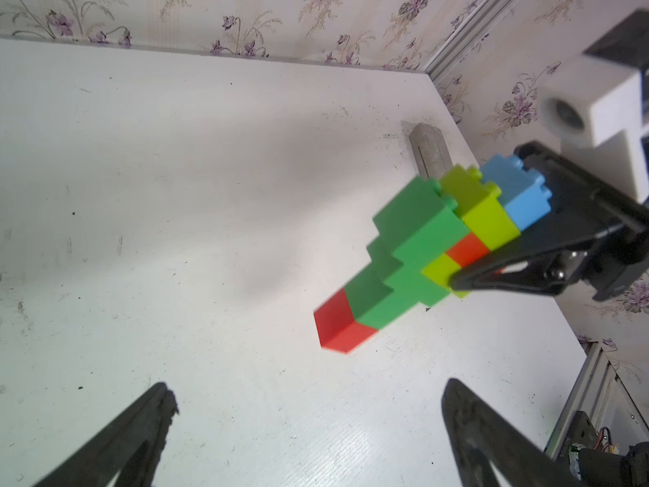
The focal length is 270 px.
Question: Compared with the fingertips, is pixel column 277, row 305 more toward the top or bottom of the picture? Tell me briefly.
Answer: Pixel column 277, row 305 is closer to the top edge than the fingertips.

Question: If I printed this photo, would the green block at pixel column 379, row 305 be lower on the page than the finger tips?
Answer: No.

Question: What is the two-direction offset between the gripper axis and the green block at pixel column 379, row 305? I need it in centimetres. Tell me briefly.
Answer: You'd move 5.0 centimeters to the right and 3.8 centimeters down.

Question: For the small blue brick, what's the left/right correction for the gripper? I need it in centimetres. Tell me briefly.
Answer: 11.8 centimeters to the right or so.

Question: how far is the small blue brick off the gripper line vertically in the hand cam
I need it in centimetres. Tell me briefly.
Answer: A correction of 4.1 centimeters up.

